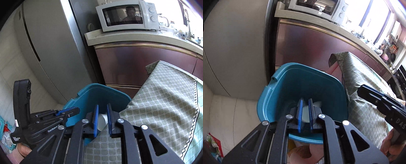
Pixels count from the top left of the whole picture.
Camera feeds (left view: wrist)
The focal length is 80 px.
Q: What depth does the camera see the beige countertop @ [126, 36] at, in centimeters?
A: The depth is 32 centimeters.
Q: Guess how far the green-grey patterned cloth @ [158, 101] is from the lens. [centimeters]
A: The green-grey patterned cloth @ [158, 101] sits about 13 centimeters away.
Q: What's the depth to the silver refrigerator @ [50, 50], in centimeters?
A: The depth is 41 centimeters.
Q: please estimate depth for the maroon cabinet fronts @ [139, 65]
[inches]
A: It's 17 inches away.
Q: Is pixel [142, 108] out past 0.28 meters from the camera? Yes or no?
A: No
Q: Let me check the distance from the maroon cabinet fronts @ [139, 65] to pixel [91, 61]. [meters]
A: Around 0.31 meters.
